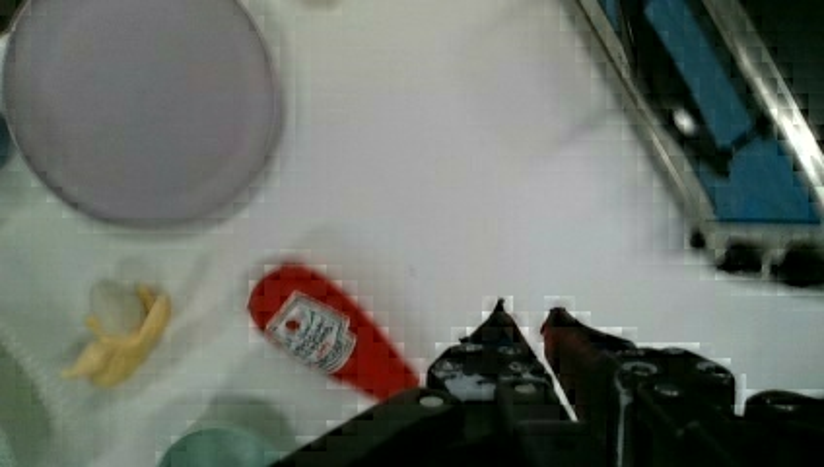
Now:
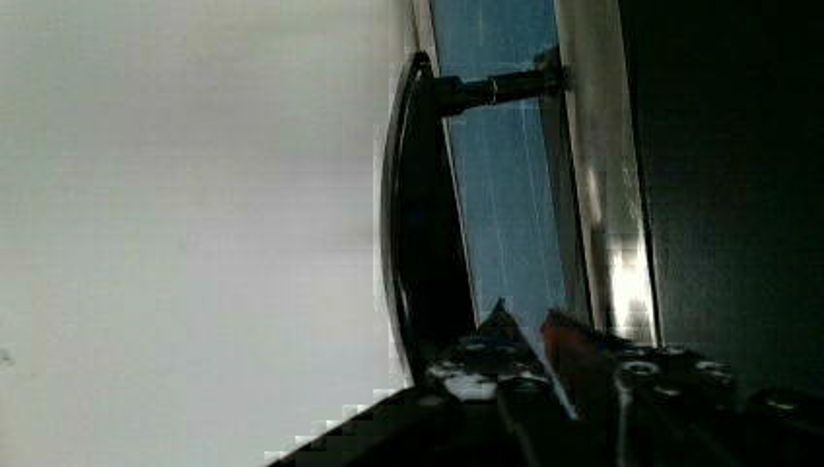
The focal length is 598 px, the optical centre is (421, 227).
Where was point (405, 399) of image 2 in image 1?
on the gripper
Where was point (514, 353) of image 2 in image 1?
on the gripper
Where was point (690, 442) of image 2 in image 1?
on the gripper
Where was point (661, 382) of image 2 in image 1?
on the gripper
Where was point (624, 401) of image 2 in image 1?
on the gripper
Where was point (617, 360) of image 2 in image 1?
on the gripper
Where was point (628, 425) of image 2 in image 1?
on the gripper
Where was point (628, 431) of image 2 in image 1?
on the gripper
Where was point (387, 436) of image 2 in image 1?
on the gripper
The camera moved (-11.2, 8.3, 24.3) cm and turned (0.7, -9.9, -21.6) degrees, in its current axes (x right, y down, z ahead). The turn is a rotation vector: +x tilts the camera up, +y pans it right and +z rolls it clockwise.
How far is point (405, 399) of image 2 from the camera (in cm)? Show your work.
In image 1: it moves with the camera, so can't triangulate
Depth by eye ~ 10.6 cm
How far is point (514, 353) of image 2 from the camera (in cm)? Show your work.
In image 1: it moves with the camera, so can't triangulate
Depth by eye ~ 13.4 cm
